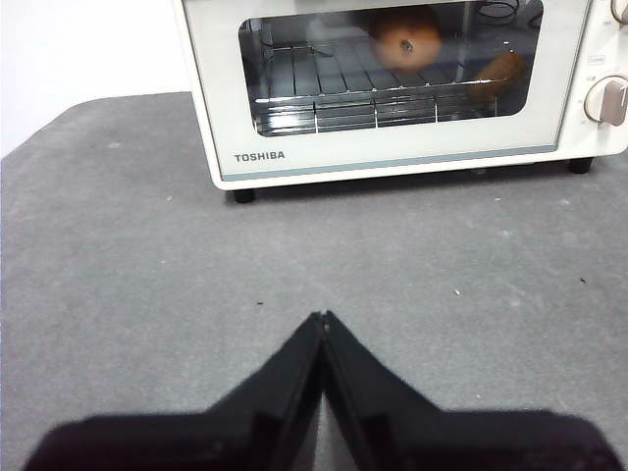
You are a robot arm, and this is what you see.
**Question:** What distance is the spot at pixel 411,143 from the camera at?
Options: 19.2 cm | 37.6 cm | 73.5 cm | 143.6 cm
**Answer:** 37.6 cm

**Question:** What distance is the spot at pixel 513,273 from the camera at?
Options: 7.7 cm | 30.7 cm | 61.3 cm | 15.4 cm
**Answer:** 30.7 cm

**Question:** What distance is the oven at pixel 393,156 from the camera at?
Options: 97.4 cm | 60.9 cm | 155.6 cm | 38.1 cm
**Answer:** 38.1 cm

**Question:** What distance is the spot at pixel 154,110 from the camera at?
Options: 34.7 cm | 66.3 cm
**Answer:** 66.3 cm

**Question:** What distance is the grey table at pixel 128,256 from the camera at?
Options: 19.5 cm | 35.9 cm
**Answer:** 35.9 cm

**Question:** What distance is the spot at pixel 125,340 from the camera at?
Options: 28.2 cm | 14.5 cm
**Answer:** 28.2 cm

